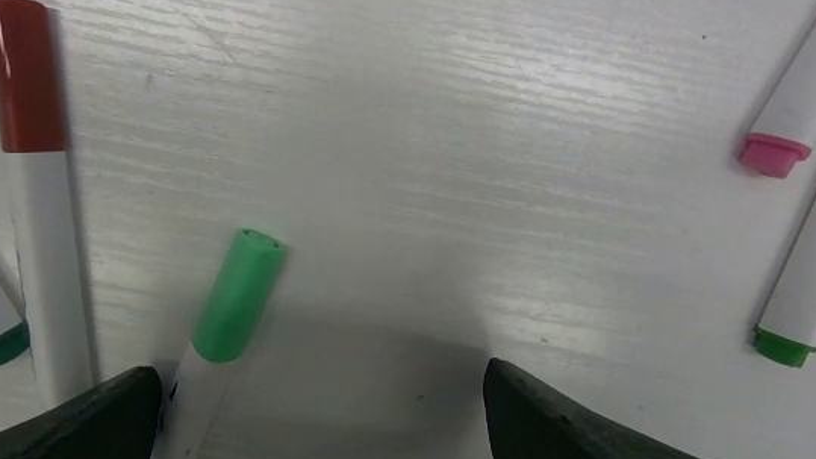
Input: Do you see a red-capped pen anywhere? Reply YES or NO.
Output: YES.
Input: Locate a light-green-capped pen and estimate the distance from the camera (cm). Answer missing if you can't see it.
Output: (235, 299), 13.9 centimetres
